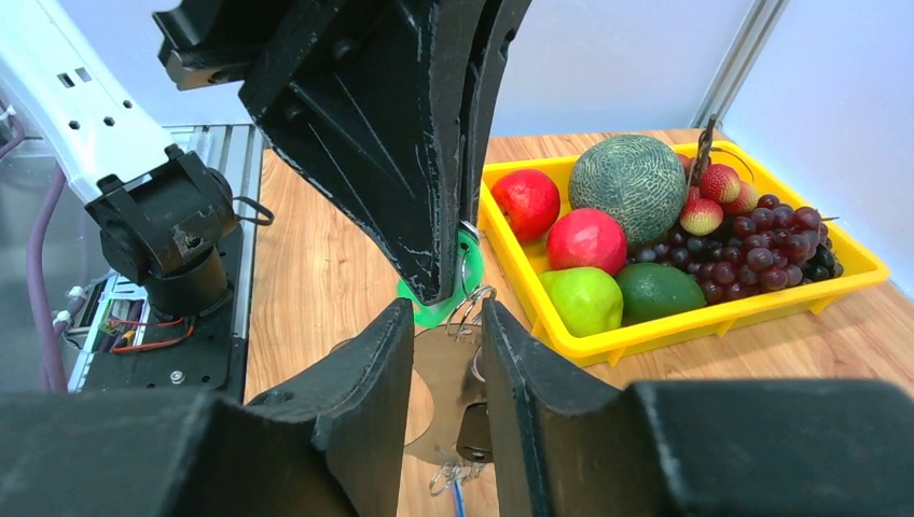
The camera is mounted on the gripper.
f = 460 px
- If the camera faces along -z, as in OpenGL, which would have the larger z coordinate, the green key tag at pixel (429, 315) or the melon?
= the green key tag
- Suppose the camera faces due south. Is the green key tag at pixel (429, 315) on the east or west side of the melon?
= east
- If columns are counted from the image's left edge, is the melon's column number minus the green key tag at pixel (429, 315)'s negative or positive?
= positive
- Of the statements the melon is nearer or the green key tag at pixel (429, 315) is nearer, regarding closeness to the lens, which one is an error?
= the melon is nearer
